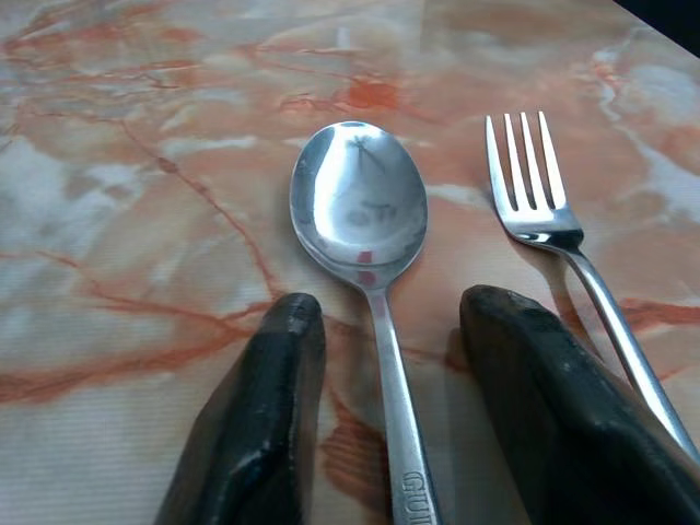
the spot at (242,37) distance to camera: 0.250 metres.
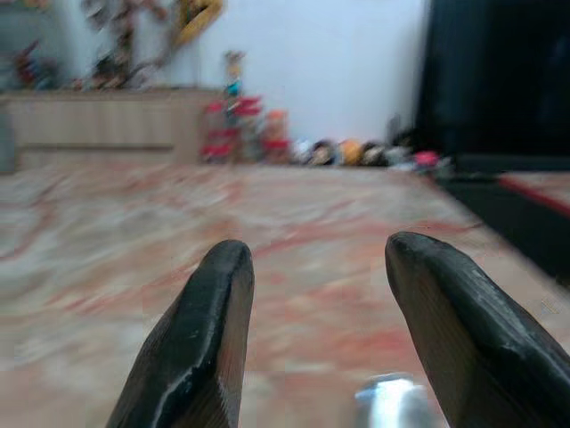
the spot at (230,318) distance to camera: 0.068 metres.
